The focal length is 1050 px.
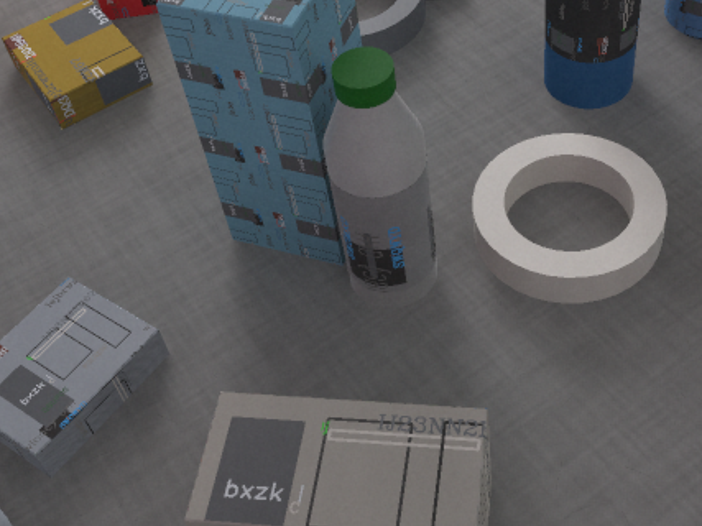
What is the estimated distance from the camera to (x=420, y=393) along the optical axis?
22.30 inches

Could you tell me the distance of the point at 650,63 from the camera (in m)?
0.706

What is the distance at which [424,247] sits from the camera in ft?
1.894

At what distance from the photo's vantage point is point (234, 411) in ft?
1.606

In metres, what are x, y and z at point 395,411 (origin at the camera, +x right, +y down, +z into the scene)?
(0.020, 0.067, 0.478)

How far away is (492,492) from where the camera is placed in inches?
20.70

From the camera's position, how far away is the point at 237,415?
0.488 m

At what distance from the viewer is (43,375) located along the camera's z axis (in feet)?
1.887

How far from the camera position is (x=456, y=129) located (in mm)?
688

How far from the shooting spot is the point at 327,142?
528 millimetres
